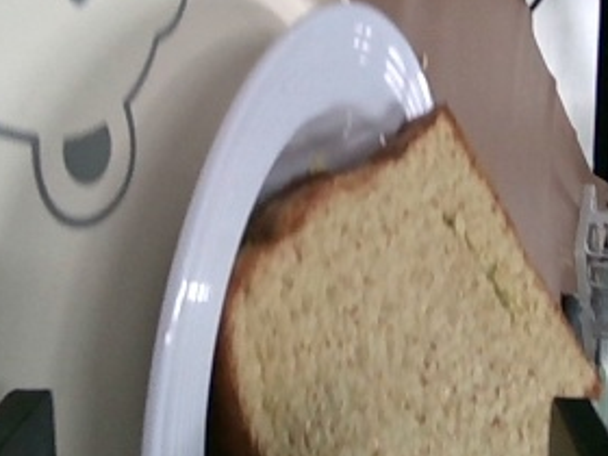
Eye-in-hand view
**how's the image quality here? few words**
Slightly soft and low resolution

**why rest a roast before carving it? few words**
So it keeps more of its juices

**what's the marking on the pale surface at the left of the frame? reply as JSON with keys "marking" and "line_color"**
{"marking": "simple cartoon-like outline drawing", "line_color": "dark grey"}

**distance the bread at pixel (396, 400) and the point at (426, 422)
A rough figure will do.**
about 12mm

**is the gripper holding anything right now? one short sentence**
No, the dark tips at the bottom corners are apart and don't appear to be gripping anything.

**Looking at this photo, is the point at (298, 400) or the point at (476, 216) farther from where the picture was taken?**
the point at (476, 216)

**What's the distance from my viewpoint to the bread at pixel (396, 400)? A rough figure will do.**
about 229mm

